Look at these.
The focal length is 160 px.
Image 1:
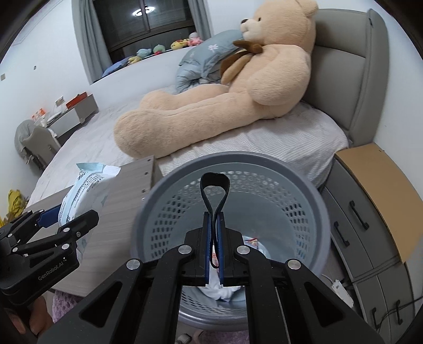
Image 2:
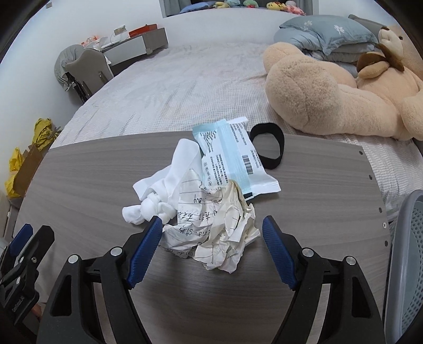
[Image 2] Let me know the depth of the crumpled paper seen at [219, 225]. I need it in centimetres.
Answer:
Approx. 10.4 centimeters
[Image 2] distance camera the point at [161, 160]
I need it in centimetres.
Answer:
Approx. 20.2 centimeters
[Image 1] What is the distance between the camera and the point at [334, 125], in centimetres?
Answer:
Approx. 52.6 centimeters
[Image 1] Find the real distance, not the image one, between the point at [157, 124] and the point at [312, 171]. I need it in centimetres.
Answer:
Approx. 55.2 centimeters
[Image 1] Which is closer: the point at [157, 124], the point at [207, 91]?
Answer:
The point at [157, 124]
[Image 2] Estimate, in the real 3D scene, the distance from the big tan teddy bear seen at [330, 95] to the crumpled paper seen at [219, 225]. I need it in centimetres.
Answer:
Approx. 30.4 centimeters
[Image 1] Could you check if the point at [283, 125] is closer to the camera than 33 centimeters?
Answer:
No
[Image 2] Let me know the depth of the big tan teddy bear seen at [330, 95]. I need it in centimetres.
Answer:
Approx. 21.1 centimeters
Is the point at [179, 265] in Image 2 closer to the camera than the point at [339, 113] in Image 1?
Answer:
Yes
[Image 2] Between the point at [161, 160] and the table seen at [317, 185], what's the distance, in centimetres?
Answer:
Approx. 19.3 centimeters
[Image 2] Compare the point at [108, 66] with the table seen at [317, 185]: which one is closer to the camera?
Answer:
The table seen at [317, 185]
